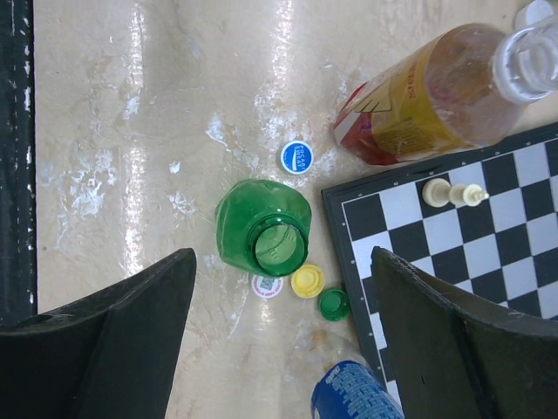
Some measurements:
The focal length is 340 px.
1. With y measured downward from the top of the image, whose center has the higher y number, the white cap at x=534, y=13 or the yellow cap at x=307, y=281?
the yellow cap
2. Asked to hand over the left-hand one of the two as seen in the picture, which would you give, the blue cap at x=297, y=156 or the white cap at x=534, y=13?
the blue cap
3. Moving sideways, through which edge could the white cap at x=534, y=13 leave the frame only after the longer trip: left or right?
left
